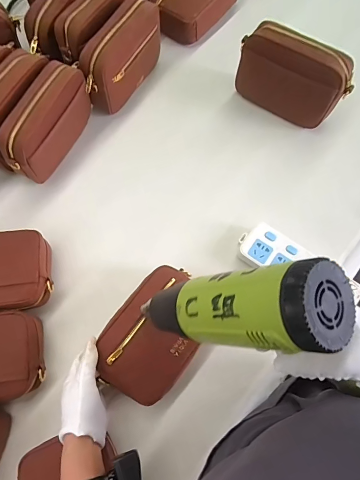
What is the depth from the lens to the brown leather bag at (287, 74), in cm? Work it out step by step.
Edges: (241, 39), (353, 89)
True size across the line of sight ≈ 22.7 cm
Apparent size = sqrt((353 - 241)^2 + (89 - 39)^2) = 123 px
Focal length ≈ 320 px
Distance from the camera = focal length * true size / apparent size = 320 * 22.7 / 123 = 59.1 cm
